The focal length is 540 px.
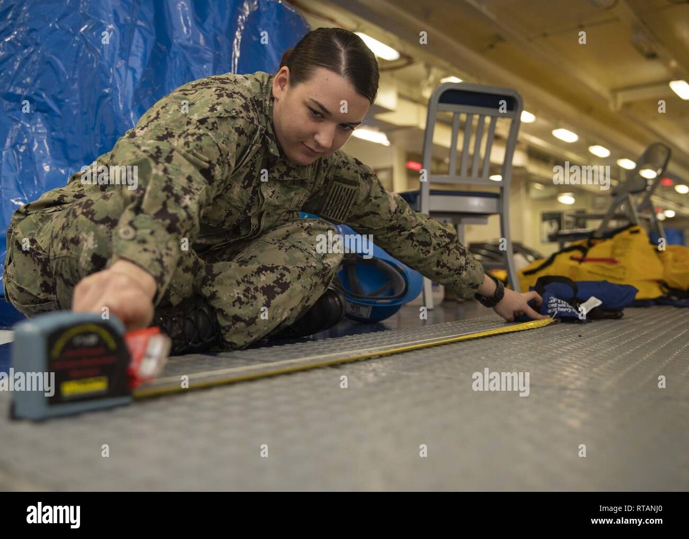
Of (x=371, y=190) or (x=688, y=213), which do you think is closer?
(x=371, y=190)

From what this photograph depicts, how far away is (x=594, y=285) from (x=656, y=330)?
47 cm

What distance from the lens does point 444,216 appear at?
3020 mm

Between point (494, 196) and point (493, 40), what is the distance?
4173 mm

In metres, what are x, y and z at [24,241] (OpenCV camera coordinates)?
(-0.77, -0.07, 1.30)

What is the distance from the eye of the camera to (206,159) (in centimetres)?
100

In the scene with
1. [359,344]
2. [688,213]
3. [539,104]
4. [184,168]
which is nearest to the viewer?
[184,168]

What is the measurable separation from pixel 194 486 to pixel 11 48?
2.32m

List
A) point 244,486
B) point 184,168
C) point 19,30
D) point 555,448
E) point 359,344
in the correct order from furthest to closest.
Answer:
point 19,30
point 359,344
point 184,168
point 555,448
point 244,486

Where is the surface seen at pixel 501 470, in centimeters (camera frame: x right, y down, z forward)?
(16, 20, 55)

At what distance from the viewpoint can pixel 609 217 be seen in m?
4.38

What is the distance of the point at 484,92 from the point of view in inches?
113

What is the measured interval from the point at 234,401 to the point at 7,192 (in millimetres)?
1872

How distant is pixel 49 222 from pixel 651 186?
4582mm

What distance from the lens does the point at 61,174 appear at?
2.20 m

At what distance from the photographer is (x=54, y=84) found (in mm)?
2174

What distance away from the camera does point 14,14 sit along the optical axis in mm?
2170

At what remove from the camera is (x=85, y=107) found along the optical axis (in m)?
2.18

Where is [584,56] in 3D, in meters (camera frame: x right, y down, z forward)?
(3.14, -2.78, 7.07)

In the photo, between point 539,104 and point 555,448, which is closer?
point 555,448

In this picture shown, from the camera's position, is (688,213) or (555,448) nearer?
(555,448)

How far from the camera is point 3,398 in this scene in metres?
0.81

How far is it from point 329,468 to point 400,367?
532 mm
